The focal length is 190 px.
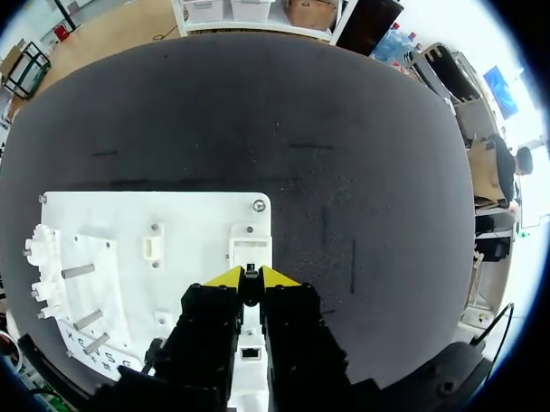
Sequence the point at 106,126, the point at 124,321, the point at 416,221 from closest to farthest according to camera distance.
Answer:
the point at 124,321 < the point at 106,126 < the point at 416,221

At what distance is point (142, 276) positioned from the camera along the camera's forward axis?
5.01 inches

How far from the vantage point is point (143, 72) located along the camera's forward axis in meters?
0.15

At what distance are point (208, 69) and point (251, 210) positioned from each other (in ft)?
0.54

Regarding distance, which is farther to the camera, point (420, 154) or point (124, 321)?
point (420, 154)

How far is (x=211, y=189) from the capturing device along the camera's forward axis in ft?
0.50

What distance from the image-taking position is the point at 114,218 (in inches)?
4.97

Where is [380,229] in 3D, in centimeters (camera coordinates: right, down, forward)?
(11.1, 2.6, 17.9)

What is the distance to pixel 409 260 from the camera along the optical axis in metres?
0.18

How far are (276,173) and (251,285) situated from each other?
0.324 ft

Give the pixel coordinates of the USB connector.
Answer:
(251, 271)

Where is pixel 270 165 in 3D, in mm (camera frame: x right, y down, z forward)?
(-4, -35, 164)

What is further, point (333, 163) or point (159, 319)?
point (333, 163)

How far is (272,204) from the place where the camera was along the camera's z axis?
0.530 feet

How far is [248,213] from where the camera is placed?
0.15 m

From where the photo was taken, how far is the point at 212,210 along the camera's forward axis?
0.14 metres

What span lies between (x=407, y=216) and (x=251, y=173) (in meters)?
0.19

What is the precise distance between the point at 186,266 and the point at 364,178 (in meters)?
0.18
